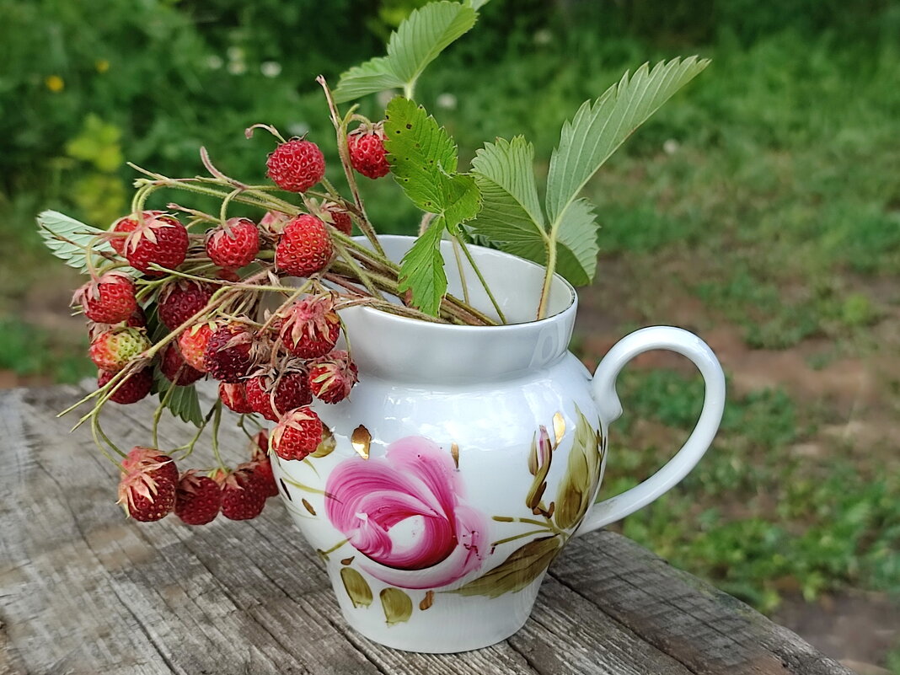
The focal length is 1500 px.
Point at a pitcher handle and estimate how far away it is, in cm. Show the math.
Position in the image: (613, 412)
Opposite edges: (626, 515), (680, 329)
Size in the image = √((680 − 626)² + (515 − 329)²) = 194 px
Physical size ≈ 5.2 cm
Distance from the camera = focal length × physical size / size in the image = 1500 × 5.2 / 194 = 40.2 cm
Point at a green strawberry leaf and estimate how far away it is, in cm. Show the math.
Position in the image: (609, 127)
Opposite edges: (546, 204), (690, 56)
Size in the image = √((690 − 546)² + (204 − 56)²) = 206 px
Physical size ≈ 5.3 cm
Distance from the camera = focal length × physical size / size in the image = 1500 × 5.3 / 206 = 38.6 cm
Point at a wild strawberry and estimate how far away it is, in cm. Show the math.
Position in the image: (147, 484)
Opposite edges: (147, 521), (148, 448)
Size in the image = √((148 − 147)² + (521 − 448)²) = 73 px
Physical size ≈ 1.8 cm
Distance from the camera = focal length × physical size / size in the image = 1500 × 1.8 / 73 = 37.0 cm
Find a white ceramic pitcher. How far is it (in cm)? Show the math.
Position in the image: (471, 460)
Opposite edges: (341, 608), (658, 327)
Size in the image = √((658 − 341)² + (608 − 327)²) = 424 px
Physical size ≈ 10.7 cm
Distance from the camera = focal length × physical size / size in the image = 1500 × 10.7 / 424 = 37.9 cm
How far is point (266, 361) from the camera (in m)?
0.354
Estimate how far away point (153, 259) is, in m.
0.361
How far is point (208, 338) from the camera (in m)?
0.357
